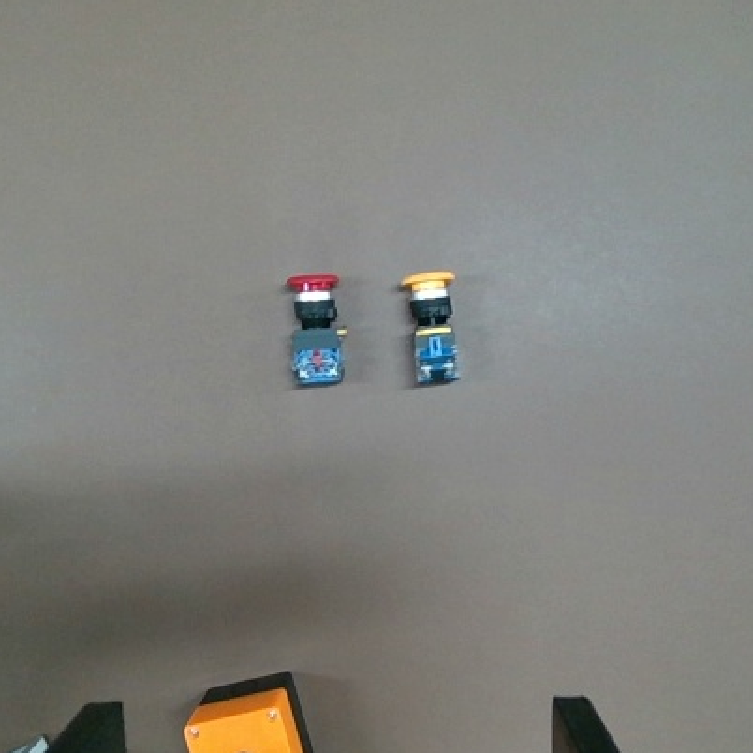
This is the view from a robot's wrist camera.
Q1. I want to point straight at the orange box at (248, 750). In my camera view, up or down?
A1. down

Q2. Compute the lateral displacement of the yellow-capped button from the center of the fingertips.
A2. right by 1.7 in

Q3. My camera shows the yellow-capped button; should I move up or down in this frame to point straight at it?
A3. up

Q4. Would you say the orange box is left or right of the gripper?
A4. left

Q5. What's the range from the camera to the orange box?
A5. around 20.3 in

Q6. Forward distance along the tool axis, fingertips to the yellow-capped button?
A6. around 14.0 in

